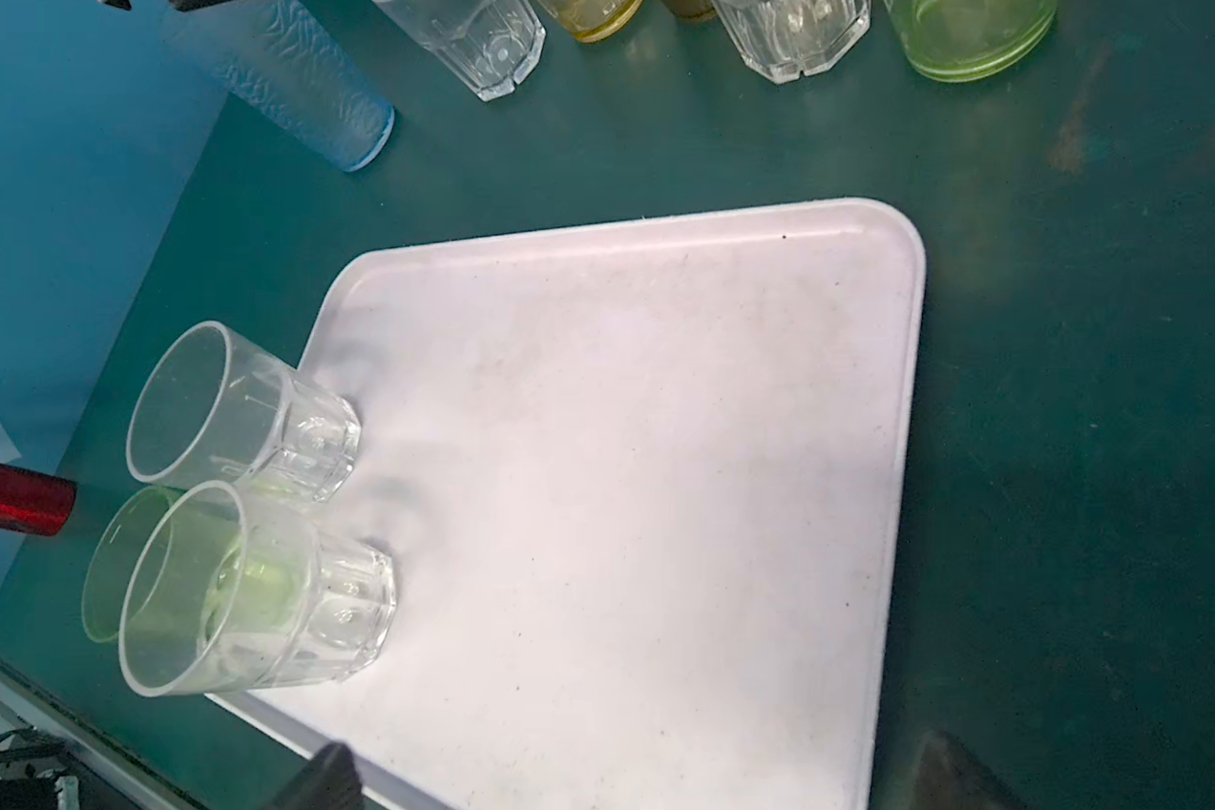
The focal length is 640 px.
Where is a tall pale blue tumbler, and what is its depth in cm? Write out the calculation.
Position in the image: (262, 44)
Edges: (254, 108), (318, 23)
Size in pixels = √((318 − 254)² + (108 − 23)²) = 106 px
Real size ≈ 7.1 cm
Distance from the camera = focal length × real size / size in pixels = 640 × 7.1 / 106 = 42.9 cm
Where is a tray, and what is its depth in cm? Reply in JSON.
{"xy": [631, 398], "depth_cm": 30.2}
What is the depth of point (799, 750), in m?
0.217
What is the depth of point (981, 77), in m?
0.274
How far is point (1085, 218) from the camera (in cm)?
23.4
